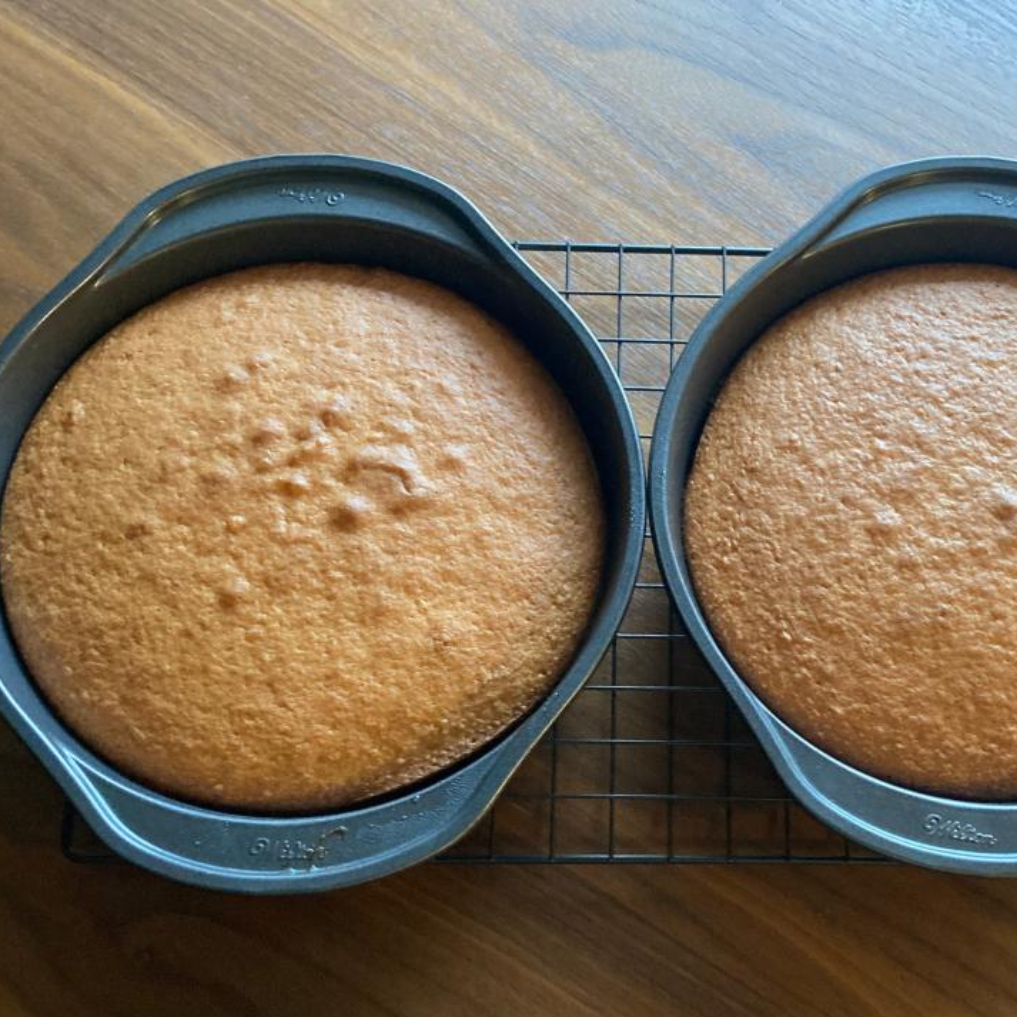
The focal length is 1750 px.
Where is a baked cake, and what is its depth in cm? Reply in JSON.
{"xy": [300, 538], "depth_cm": 62.8}
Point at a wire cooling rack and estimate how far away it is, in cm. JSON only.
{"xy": [652, 669], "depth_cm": 70.1}
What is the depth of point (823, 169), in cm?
76.6
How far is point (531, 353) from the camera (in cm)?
68.7
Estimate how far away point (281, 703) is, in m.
0.62
